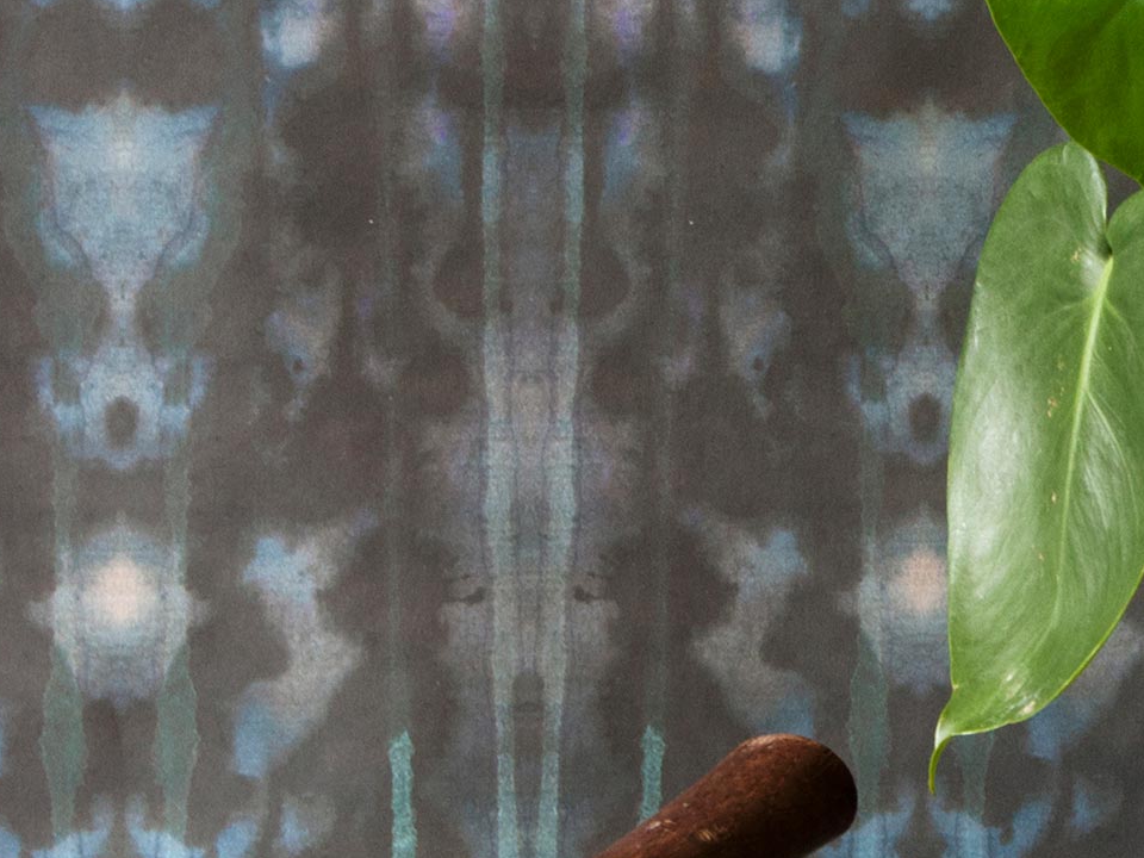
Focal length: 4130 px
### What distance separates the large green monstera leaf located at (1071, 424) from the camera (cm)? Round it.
about 102 cm

